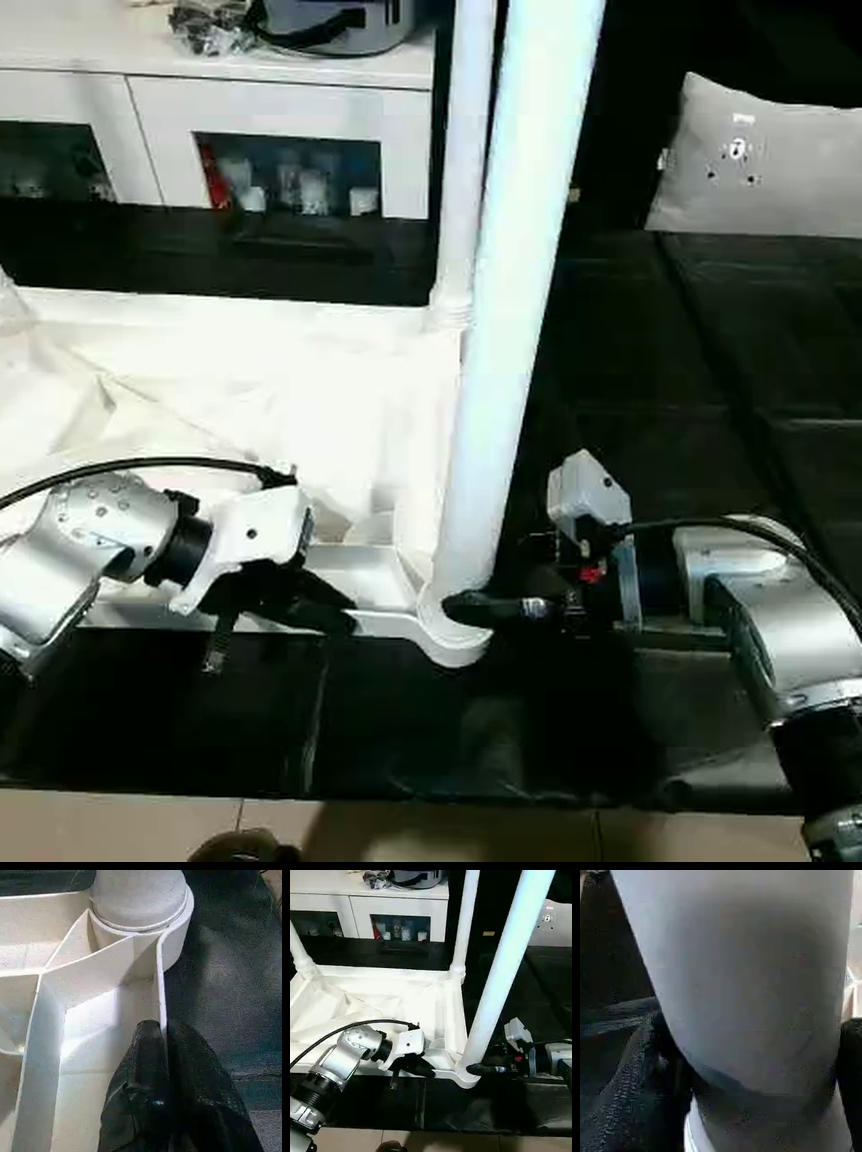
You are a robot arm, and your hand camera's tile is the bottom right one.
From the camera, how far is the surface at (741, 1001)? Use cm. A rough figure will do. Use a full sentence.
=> The surface at (741, 1001) lies at roughly 7 centimetres from the camera.
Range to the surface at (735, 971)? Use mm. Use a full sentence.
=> The surface at (735, 971) has a depth from the camera of 65 millimetres.
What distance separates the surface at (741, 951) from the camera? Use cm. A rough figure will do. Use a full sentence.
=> From the lens, the surface at (741, 951) is about 6 centimetres away.
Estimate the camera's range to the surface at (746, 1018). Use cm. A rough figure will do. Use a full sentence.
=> From where the picture was taken, the surface at (746, 1018) is about 7 centimetres away.
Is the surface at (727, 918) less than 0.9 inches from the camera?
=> No
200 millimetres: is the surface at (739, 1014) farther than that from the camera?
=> No
